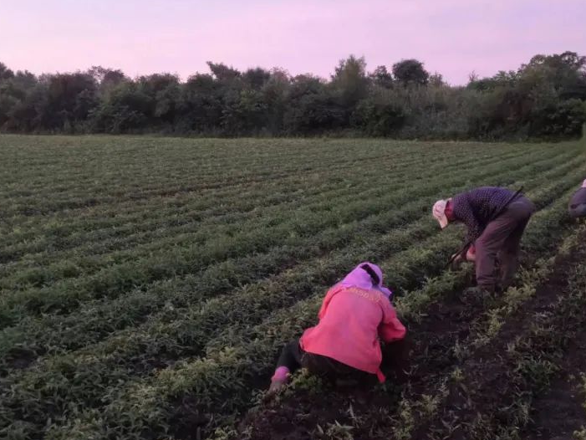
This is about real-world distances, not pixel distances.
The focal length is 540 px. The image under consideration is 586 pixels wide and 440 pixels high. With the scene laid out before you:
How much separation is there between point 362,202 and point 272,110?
38.5 meters

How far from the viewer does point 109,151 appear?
84.8ft

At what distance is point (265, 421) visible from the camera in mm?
3912

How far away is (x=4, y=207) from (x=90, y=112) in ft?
146

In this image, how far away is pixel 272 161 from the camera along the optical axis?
71.4 ft

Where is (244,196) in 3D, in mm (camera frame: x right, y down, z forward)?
(-1182, -568, 13071)

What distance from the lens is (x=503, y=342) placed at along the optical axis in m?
5.13

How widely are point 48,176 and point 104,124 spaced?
125 feet

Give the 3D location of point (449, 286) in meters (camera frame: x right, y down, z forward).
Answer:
(1.90, 0.80, 6.56)

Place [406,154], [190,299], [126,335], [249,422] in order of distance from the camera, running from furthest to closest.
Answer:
1. [406,154]
2. [190,299]
3. [126,335]
4. [249,422]

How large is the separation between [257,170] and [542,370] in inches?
574

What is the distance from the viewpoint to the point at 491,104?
40.1 meters

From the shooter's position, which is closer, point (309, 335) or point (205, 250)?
point (309, 335)

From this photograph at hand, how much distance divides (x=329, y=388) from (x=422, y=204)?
27.0 ft

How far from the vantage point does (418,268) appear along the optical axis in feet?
24.2

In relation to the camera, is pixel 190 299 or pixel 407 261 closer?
pixel 190 299

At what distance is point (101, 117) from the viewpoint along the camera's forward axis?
51610 mm

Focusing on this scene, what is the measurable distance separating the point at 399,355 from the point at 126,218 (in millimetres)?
7251

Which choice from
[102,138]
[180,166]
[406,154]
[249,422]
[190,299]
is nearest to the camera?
[249,422]

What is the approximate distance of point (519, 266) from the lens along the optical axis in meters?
7.35

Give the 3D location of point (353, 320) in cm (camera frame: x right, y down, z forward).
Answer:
(45, 75, 407)

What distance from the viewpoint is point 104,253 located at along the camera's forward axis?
26.0 feet

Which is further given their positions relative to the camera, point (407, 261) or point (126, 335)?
point (407, 261)
